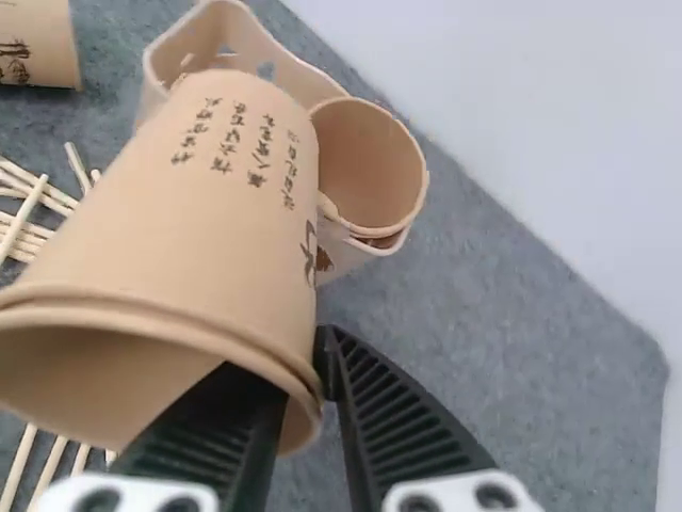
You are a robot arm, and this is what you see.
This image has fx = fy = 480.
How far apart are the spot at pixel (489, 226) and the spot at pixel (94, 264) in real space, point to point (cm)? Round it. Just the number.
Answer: 49
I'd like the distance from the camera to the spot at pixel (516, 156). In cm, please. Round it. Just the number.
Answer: 52
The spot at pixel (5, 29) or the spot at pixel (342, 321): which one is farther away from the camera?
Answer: spot at pixel (342, 321)
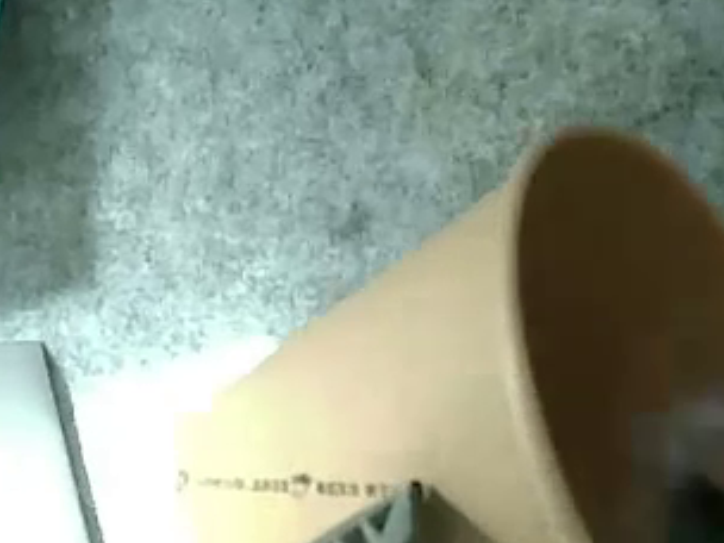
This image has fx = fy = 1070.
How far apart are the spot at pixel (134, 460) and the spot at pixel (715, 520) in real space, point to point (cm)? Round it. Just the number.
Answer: 15
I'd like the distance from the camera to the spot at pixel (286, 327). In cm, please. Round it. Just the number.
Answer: 22
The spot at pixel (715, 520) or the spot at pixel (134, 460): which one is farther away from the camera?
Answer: spot at pixel (134, 460)
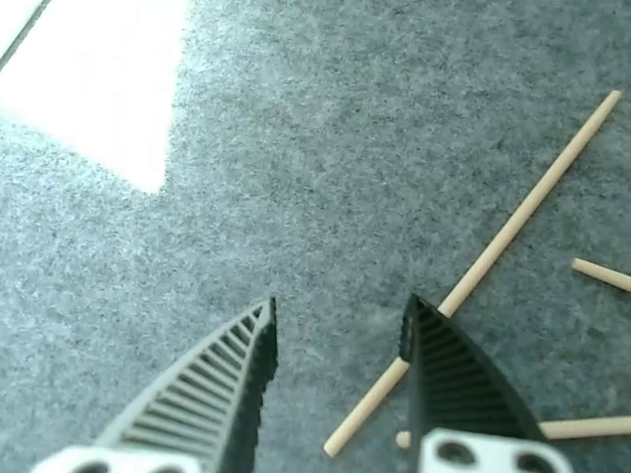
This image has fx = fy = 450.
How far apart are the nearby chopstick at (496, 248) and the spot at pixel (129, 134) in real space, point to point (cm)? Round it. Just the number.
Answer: 17
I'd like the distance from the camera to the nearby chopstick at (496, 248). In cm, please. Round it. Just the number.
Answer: 18
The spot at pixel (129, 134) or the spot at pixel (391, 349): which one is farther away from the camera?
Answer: spot at pixel (129, 134)
